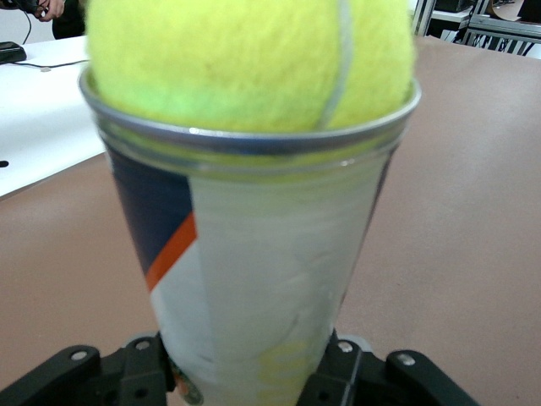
Straight-line distance, gripper fingertips to the yellow tennis ball, in inches? Roughly is fine. Write numbers in words.
Answer: Five inches.
